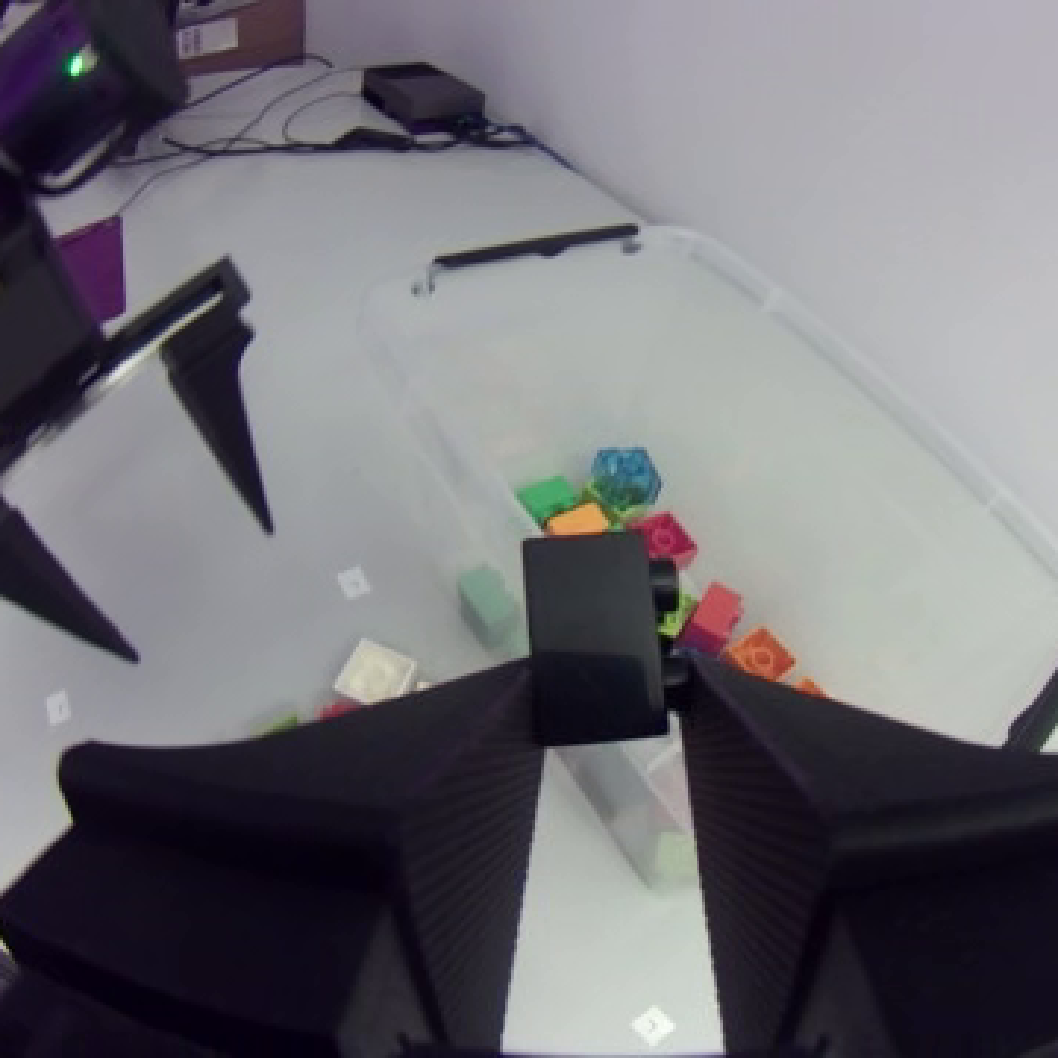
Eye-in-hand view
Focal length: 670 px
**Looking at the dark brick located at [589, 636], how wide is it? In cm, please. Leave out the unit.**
2.1

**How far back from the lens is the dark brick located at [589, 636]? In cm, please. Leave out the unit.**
10.5

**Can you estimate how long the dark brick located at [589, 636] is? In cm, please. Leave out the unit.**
3.4

